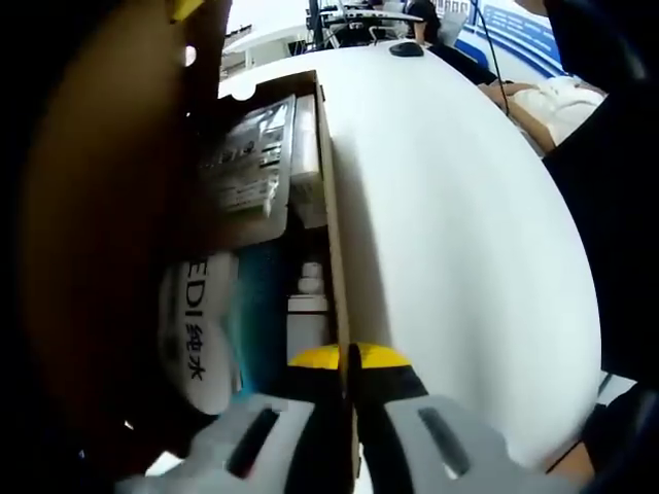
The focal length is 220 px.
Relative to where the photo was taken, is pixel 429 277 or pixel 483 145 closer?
pixel 429 277

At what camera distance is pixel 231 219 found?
12.3 cm

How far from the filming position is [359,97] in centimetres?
28.6

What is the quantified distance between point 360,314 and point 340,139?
0.200 m

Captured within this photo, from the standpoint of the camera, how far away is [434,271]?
171 mm

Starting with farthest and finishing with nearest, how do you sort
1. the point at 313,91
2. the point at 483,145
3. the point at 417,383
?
the point at 483,145 > the point at 313,91 > the point at 417,383

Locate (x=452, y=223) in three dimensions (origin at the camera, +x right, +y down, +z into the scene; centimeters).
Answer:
(10.5, -2.4, 18.8)

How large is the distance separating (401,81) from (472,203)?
288mm

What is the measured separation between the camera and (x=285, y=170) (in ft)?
0.434

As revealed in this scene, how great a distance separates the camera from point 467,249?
176 millimetres

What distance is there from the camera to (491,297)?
0.512 ft

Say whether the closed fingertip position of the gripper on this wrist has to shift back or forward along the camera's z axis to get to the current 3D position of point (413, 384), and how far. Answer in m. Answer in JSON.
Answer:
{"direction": "back", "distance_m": 0.053}

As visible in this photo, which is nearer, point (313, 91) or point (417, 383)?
point (417, 383)

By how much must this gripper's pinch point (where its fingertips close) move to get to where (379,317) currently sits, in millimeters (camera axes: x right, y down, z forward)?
(31, 2, 35)

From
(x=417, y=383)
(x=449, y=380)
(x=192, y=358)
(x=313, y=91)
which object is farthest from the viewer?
(x=313, y=91)

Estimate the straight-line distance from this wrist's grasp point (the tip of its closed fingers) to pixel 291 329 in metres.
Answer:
0.029

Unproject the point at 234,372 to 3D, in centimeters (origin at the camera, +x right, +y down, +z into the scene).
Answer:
(-5.7, 6.5, 9.1)

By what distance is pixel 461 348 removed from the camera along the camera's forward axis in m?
0.143

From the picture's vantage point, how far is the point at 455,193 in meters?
0.201

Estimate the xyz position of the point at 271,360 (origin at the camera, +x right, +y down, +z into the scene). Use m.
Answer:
(-0.042, 0.067, 0.113)

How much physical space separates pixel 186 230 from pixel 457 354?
0.745ft

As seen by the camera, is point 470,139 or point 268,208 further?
point 470,139

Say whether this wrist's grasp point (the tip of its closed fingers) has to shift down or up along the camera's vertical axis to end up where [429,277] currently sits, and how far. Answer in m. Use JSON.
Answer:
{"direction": "up", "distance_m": 0.027}

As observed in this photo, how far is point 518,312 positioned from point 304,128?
9.78 inches

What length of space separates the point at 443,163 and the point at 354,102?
0.558 ft

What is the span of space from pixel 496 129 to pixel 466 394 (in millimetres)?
367

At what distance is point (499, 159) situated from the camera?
0.220 m
